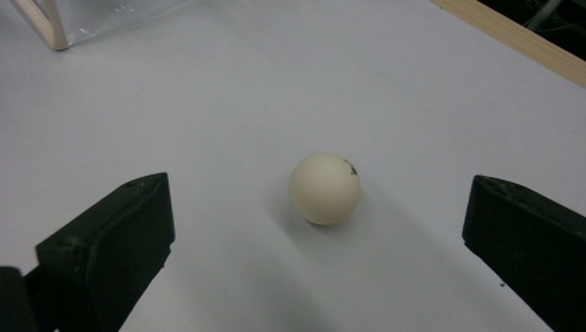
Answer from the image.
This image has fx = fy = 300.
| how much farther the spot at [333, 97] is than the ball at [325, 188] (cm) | 7.8 |
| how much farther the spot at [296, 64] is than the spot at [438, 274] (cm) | 7.9 |
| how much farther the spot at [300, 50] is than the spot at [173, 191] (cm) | 7.8 |
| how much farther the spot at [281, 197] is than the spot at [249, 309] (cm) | 3.4 |
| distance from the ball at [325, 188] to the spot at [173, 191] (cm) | 9.2 |
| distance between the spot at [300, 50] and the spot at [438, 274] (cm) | 19.8 |
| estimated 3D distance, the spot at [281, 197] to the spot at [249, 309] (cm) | 6.5 |
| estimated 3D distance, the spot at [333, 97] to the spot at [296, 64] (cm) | 4.5 |
